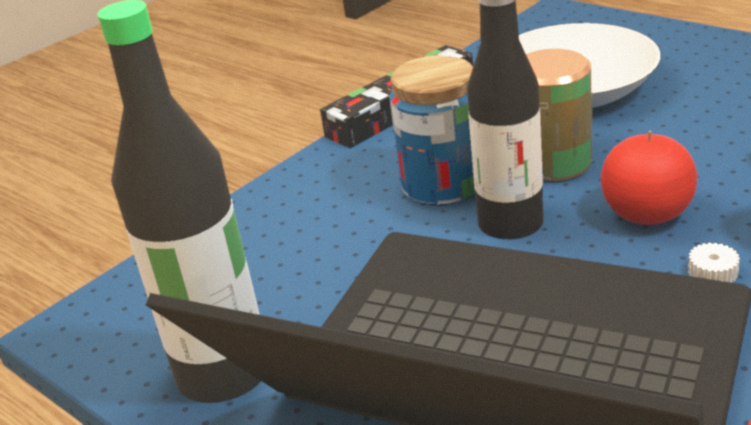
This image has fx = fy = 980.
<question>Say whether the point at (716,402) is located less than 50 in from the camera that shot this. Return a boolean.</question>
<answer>true</answer>
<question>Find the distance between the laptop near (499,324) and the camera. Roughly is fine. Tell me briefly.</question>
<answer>Maybe 30 in.</answer>
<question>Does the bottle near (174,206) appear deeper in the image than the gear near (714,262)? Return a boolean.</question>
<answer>false</answer>
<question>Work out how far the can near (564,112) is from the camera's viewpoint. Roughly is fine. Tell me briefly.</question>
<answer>I'd say 35 in.</answer>
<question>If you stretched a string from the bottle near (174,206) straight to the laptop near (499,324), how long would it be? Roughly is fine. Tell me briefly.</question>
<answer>Roughly 11 in in a straight line.</answer>
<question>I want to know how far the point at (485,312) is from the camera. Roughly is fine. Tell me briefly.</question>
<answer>Roughly 30 in.</answer>
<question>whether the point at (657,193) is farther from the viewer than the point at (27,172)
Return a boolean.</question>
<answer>false</answer>
